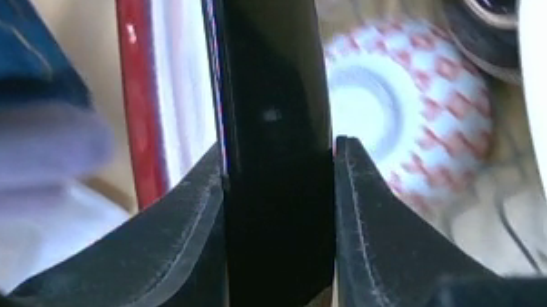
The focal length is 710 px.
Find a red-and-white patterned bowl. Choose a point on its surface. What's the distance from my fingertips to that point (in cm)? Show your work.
Where the fingertips would meet: at (292, 149), depth: about 14.9 cm
Red-and-white patterned bowl: at (409, 97), depth: about 37.6 cm
Ahead = object depth - fingertip depth = 37.6 - 14.9 = 22.7 cm
Right of the fingertips: about 5.2 cm
Down from the fingertips: about 0.1 cm
Straight-line distance = sqrt(ahead^2 + right^2 + down^2) = sqrt(22.7^2 + 5.2^2 + 0.1^2) = 23.3 cm
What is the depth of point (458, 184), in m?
0.399
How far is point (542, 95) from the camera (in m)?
0.202
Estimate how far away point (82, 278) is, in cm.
7.0
